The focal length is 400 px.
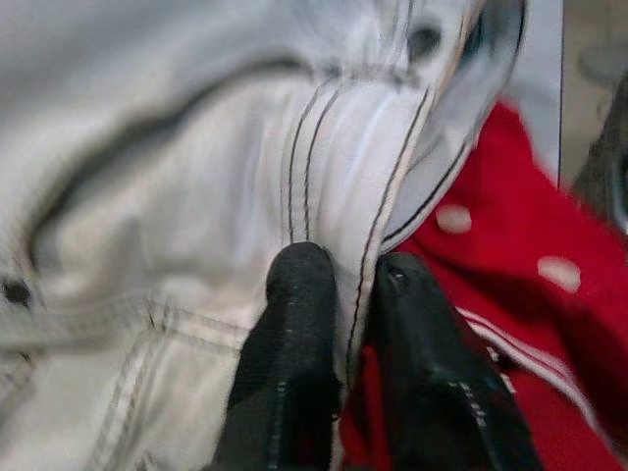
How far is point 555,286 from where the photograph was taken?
11.0cm

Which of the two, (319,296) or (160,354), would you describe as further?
(160,354)

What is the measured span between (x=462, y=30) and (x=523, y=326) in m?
0.09

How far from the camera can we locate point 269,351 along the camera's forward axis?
0.206 ft

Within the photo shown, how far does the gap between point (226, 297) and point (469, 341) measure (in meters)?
0.06

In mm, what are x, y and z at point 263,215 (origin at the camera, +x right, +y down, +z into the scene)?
(-14, -5, 108)

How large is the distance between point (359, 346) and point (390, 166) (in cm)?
3.9

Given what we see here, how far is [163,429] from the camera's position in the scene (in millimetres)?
93

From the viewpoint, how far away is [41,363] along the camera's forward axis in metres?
0.10

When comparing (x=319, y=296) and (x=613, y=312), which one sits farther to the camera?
(x=613, y=312)

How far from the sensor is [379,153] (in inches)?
3.59

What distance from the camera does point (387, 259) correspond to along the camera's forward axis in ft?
0.26

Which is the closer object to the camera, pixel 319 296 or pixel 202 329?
pixel 319 296

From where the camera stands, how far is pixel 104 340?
0.340 feet

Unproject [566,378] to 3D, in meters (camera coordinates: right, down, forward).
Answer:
(0.066, 0.038, 0.104)

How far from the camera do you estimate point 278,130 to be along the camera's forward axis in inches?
4.43

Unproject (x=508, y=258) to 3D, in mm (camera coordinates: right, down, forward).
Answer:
(56, 7, 117)

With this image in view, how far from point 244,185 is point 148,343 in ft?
0.16

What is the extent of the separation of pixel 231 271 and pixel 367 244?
0.04 meters

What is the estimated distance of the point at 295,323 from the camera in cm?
6.6
